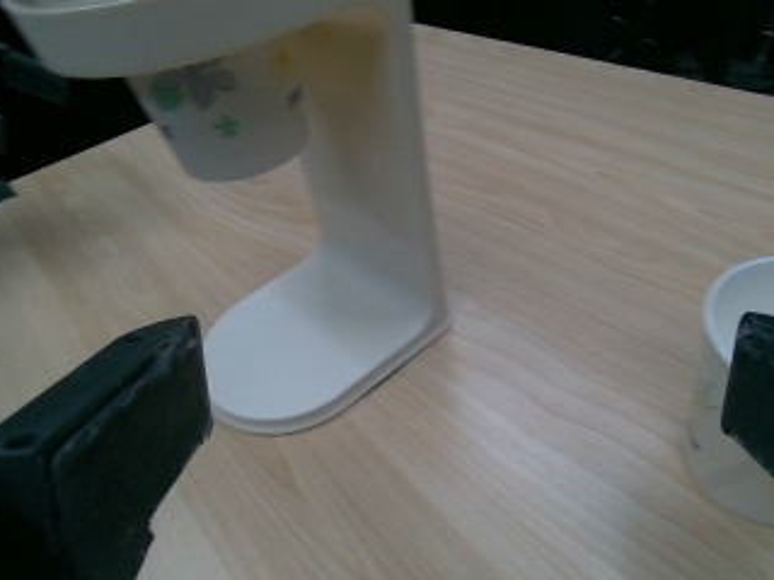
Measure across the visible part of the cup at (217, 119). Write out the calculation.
True size ~ 4.9 cm
Opposite edges: (162, 134), (300, 98)
Size in pixels = sqrt((300 - 162)**2 + (134 - 98)**2) = 143 px
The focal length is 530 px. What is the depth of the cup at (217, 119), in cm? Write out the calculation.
Distance = focal length * true size / size in pixels = 530 * 4.9 / 143 = 18.2 cm
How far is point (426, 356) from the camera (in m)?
0.277
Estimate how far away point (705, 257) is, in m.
0.308
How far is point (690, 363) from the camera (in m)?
0.255
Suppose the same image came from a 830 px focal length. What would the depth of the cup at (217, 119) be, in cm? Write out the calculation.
Distance = focal length * true size / size in pixels = 830 * 4.9 / 143 = 28.4 cm
